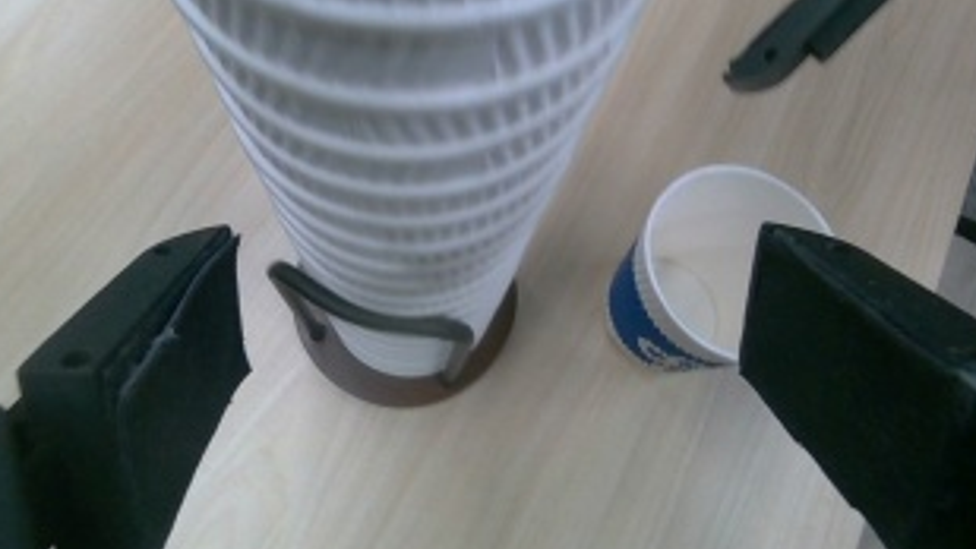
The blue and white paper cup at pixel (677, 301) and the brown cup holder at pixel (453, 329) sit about 17.6 cm from each other.
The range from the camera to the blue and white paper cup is 34.4 cm.
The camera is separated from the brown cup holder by 21.3 cm.
